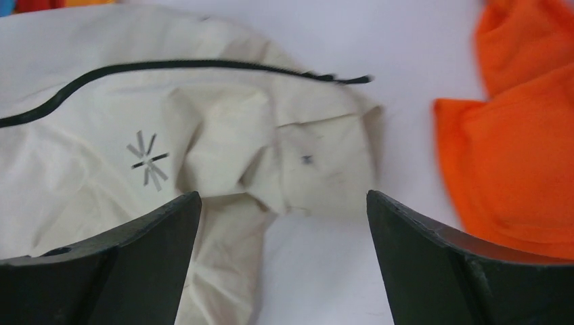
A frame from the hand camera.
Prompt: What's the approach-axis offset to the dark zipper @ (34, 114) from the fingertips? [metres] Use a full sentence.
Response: In the gripper's forward direction, the gap from the tips to the dark zipper @ (34, 114) measures 0.176 metres.

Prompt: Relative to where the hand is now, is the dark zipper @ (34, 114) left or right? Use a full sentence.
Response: The dark zipper @ (34, 114) is positioned to the gripper's left.

